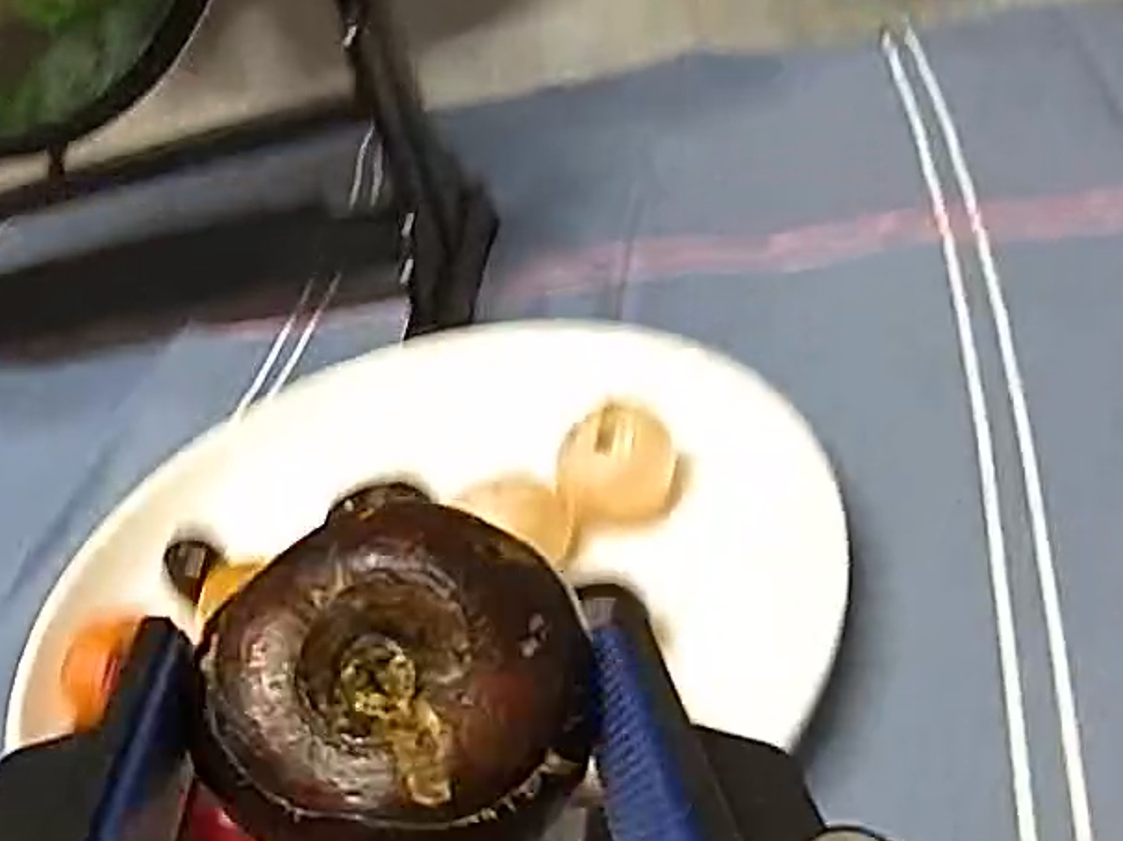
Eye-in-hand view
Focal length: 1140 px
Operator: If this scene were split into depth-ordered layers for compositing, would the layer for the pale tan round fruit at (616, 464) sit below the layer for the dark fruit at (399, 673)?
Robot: yes
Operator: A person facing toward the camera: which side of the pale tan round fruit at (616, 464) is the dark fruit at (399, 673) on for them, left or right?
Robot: right
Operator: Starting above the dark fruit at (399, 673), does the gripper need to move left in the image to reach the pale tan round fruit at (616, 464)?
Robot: no
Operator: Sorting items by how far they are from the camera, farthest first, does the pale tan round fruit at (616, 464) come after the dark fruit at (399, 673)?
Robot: no
